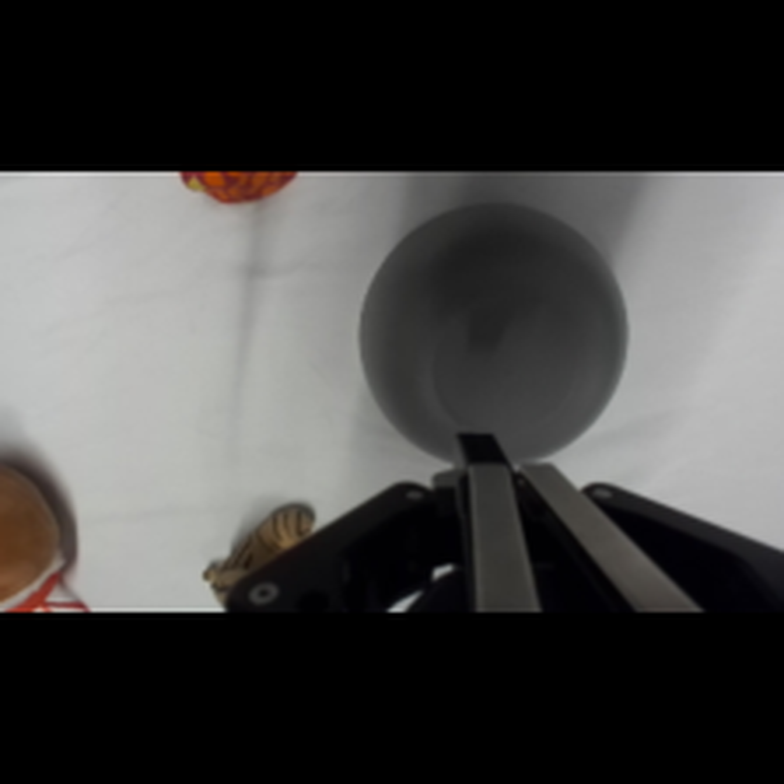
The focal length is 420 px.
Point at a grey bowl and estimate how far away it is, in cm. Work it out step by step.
Location: (502, 320)
Edges: (362, 332), (624, 332)
Size in the image = 624 - 362 = 262 px
Real size: about 15.0 cm
Distance = focal length * real size / size in the image = 420 * 15.0 / 262 = 24.0 cm
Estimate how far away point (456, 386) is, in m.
0.24
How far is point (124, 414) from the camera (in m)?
0.31
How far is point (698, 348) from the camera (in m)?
0.29
